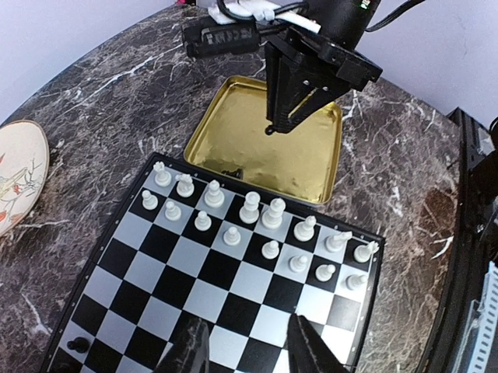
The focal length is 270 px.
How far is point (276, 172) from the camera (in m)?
0.31
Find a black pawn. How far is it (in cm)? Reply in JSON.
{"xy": [80, 345], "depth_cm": 18.0}
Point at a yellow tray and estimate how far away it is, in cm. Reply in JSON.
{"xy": [292, 165], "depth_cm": 31.8}
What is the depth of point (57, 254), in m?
0.24
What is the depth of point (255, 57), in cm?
42.9
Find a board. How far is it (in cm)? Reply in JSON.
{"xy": [156, 272], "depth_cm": 23.0}
